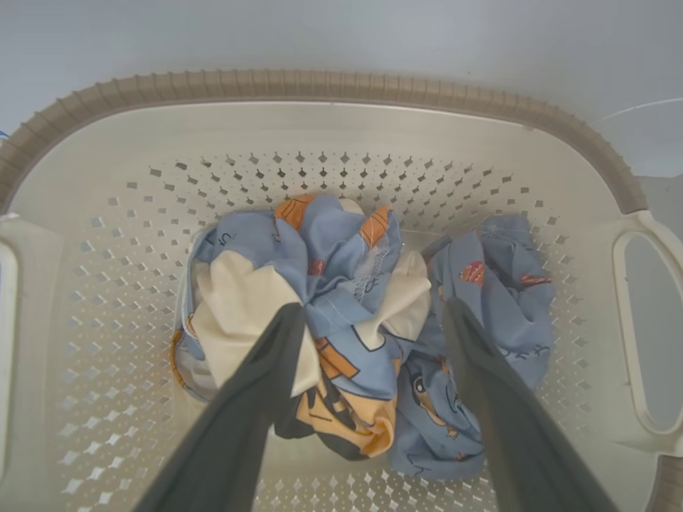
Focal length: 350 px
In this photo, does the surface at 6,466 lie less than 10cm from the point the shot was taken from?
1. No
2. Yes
1
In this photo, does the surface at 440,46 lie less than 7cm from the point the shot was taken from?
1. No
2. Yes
1
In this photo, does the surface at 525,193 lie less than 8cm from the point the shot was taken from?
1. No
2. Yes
1
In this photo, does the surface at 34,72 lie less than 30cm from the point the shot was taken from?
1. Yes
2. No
1
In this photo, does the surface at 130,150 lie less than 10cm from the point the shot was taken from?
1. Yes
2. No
2
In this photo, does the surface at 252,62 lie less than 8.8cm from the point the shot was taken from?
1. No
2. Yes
1
